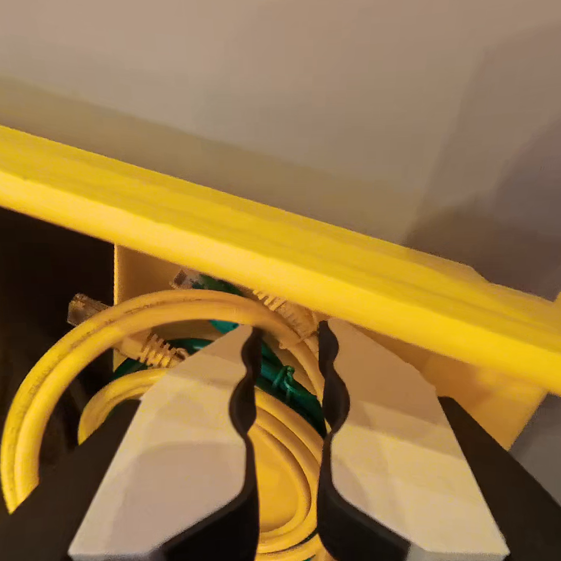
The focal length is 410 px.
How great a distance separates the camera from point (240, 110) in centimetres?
14.9

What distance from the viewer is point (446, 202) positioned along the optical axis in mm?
137

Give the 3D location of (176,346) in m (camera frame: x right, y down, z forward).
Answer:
(-0.040, 0.028, 0.159)

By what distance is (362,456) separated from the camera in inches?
2.86

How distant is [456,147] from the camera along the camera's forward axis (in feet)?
0.436

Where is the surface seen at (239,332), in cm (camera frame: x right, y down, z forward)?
(-1.2, 1.6, 11.7)

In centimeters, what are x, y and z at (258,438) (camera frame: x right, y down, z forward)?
(-0.9, 7.0, 16.7)

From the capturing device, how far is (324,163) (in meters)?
0.145

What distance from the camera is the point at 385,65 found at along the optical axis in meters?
0.134

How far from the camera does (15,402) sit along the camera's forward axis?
0.125m

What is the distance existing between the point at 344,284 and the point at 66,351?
9.8cm

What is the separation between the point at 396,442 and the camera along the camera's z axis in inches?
3.00

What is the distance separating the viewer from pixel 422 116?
134 millimetres
